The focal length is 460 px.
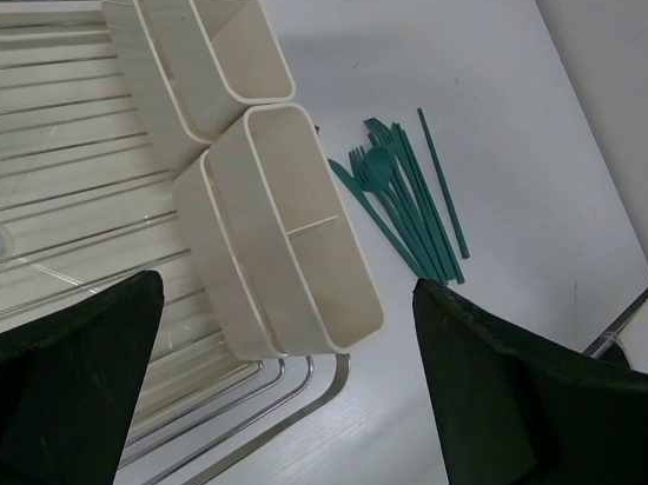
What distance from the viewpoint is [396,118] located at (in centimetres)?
54.0

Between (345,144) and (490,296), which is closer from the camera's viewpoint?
(345,144)

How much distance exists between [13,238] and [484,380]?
316 mm

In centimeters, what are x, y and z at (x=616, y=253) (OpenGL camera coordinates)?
(45.7, -1.7, -73.8)

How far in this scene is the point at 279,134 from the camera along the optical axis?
0.26 m

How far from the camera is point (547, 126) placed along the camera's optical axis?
27.97 inches

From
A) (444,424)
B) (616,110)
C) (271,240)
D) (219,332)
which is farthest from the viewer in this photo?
(616,110)

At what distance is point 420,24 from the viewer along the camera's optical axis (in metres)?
0.60

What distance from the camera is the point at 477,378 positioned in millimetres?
96

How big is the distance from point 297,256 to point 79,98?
0.21 metres

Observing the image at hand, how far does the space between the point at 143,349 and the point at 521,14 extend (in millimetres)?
817

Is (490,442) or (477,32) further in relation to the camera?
(477,32)

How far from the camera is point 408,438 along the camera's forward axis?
1.491 feet

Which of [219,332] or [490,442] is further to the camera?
[219,332]

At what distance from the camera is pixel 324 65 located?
0.50 metres

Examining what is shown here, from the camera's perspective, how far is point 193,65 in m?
0.23

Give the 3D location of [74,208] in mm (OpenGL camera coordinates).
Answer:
(-179, 24, -322)

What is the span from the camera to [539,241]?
2.083 ft

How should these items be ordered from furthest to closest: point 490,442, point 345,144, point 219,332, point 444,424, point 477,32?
point 477,32 > point 345,144 > point 219,332 > point 444,424 > point 490,442

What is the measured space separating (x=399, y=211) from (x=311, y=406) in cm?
22.6

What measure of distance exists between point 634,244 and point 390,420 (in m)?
0.58

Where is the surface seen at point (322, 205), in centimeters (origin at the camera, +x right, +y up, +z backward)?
(-0.1, 2.0, -25.3)

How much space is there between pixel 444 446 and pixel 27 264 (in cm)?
29.5
